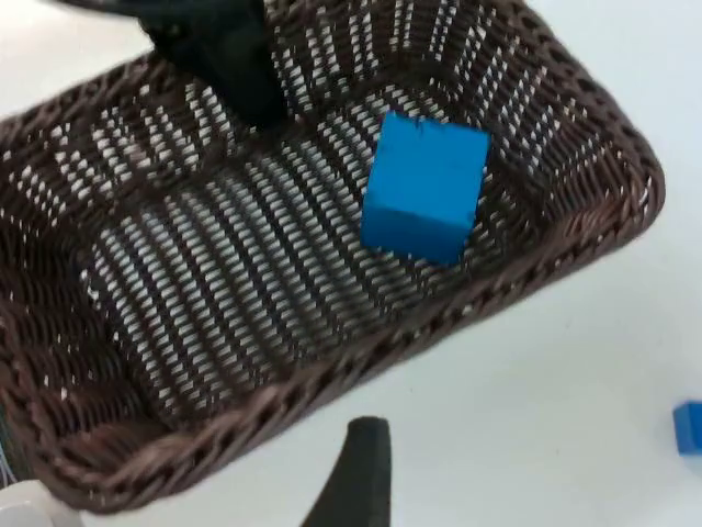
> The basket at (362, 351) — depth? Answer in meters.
0.273
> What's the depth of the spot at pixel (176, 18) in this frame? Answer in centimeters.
29.4
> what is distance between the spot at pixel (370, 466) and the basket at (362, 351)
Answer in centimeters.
17.6
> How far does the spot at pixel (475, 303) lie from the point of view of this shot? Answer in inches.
11.0
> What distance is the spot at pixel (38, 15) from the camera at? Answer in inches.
23.8
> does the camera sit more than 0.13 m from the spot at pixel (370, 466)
Nope.
